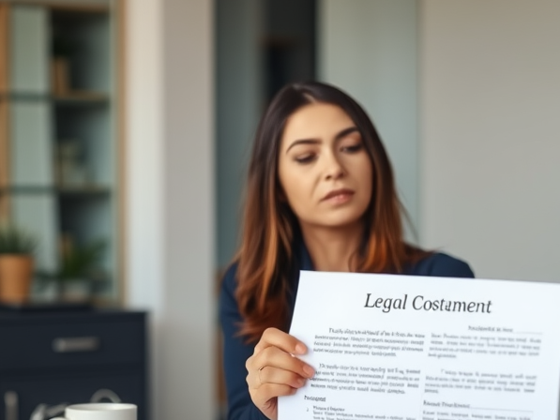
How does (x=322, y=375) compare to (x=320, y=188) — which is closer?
(x=322, y=375)

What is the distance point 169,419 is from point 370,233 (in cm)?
201

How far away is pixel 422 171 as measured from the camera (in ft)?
16.0

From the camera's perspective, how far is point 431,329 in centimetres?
124

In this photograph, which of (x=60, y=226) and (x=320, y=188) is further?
(x=60, y=226)

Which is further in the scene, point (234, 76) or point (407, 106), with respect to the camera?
point (234, 76)

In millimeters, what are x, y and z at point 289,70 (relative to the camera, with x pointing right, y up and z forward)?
(60, 866, 7706)

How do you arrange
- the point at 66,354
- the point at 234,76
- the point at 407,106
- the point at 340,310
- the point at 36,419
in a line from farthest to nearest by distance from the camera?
the point at 234,76 → the point at 407,106 → the point at 66,354 → the point at 36,419 → the point at 340,310

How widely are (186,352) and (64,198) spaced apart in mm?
755

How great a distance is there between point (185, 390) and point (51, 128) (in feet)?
3.57

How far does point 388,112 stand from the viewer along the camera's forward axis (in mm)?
5085

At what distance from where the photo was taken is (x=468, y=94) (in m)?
4.65

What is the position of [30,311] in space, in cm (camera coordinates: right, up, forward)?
(-84, -34, 420)

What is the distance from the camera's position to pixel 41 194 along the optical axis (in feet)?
15.1

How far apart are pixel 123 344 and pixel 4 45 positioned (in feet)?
3.90

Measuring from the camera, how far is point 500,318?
3.94ft

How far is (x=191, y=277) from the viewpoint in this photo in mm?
4417

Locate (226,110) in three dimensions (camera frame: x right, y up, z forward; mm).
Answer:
(-292, 549, 6826)

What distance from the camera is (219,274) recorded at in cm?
652

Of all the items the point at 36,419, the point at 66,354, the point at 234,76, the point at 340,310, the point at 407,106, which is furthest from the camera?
the point at 234,76

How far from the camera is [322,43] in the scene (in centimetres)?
551

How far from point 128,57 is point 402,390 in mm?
3533

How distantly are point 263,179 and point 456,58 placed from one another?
220 cm
